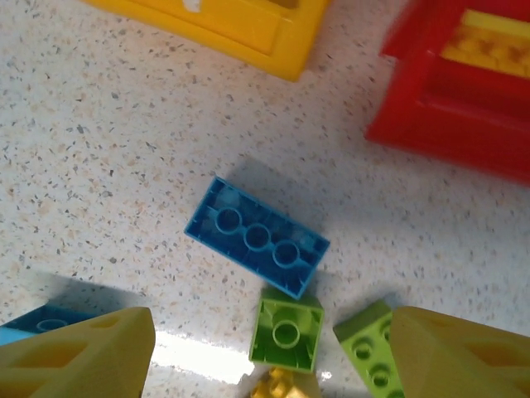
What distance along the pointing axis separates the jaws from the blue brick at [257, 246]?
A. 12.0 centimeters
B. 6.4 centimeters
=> B.
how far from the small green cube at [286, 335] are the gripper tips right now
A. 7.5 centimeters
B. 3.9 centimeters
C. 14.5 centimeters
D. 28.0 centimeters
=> A.
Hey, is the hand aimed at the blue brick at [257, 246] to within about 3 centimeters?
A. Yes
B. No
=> A.
